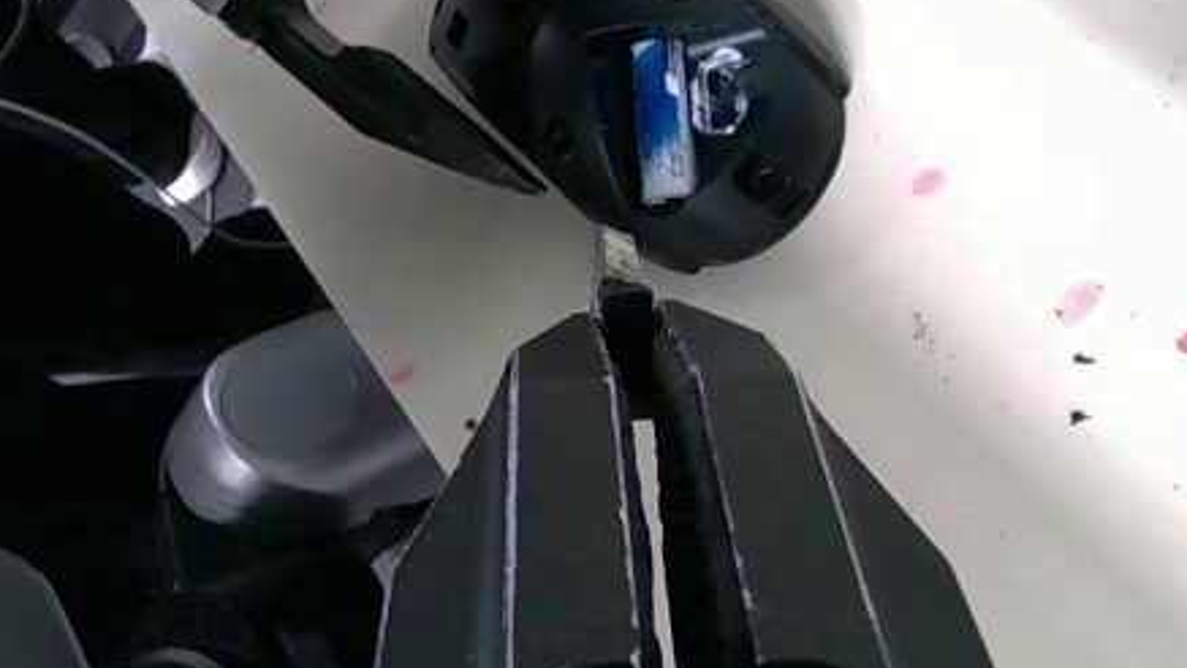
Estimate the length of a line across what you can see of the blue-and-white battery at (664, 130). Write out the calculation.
True size ≈ 3.3 cm
Opposite edges: (658, 38), (670, 198)
Size in the image = √((670 − 658)² + (198 − 38)²) = 160 px
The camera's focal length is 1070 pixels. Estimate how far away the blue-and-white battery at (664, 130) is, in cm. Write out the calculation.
Distance = focal length × true size ÷ size in the image = 1070 × 3.3 ÷ 160 = 22.1 cm
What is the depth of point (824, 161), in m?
0.220
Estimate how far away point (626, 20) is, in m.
0.226
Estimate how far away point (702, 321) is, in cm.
8.9
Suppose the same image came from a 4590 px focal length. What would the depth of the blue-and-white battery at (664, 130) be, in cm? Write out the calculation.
Distance = focal length × true size ÷ size in the image = 4590 × 3.3 ÷ 160 = 94.7 cm
